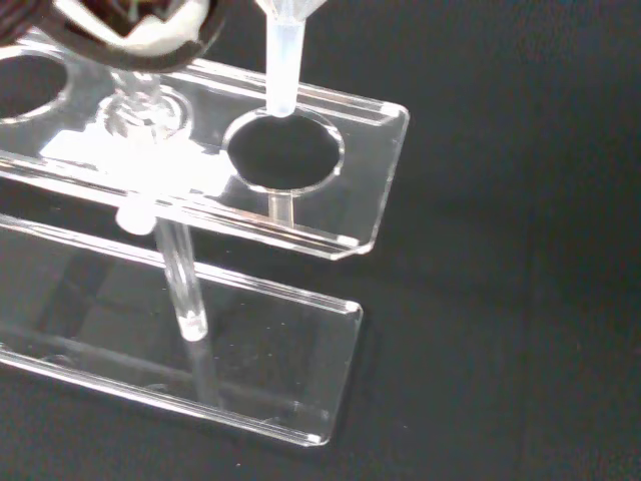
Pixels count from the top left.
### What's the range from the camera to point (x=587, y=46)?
The depth is 589 millimetres.

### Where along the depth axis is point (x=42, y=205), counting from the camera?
I'd estimate 437 millimetres.

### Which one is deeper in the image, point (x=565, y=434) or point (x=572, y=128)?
It would be point (x=572, y=128).

